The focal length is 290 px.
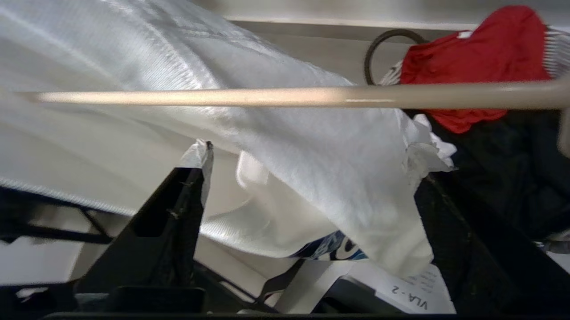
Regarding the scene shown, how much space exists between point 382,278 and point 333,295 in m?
0.11

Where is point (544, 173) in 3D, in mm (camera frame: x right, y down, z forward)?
(358, 17, 395)

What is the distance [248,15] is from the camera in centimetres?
108.5

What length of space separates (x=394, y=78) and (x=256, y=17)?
73.4 centimetres

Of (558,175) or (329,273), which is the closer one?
(558,175)

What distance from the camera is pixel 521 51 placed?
1.336 ft

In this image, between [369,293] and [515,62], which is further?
[369,293]

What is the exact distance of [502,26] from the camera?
421mm

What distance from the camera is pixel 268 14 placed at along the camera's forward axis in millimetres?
1024

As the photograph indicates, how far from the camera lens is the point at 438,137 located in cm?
46.5

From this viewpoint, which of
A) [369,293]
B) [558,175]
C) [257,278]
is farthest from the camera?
[257,278]

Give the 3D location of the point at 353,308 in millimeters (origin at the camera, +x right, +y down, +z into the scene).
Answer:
(128, 284, 550)

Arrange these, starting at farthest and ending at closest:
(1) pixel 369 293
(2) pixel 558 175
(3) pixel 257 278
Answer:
1. (3) pixel 257 278
2. (1) pixel 369 293
3. (2) pixel 558 175

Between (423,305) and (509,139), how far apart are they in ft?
1.01

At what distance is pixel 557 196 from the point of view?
379 millimetres

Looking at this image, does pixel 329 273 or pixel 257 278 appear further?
pixel 257 278

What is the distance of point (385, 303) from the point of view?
52.6cm

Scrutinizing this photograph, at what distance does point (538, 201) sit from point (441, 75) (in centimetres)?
22.9

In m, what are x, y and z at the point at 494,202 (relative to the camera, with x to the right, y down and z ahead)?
(0.308, 0.061, 0.423)

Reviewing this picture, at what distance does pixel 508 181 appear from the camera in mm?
421

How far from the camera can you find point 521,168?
0.42 metres

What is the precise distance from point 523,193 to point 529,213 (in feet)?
0.10

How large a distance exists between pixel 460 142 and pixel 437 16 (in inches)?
17.33
